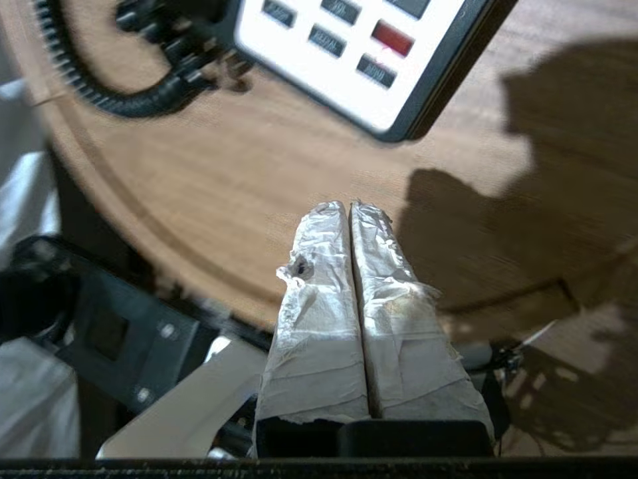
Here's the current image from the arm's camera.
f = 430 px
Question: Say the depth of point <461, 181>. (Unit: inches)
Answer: 7.4 in.

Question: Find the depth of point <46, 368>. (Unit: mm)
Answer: 791 mm.

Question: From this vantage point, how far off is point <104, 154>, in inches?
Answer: 10.2 in.

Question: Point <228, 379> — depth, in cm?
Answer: 40.8 cm.

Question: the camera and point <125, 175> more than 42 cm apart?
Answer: No.

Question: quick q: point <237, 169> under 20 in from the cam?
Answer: Yes.

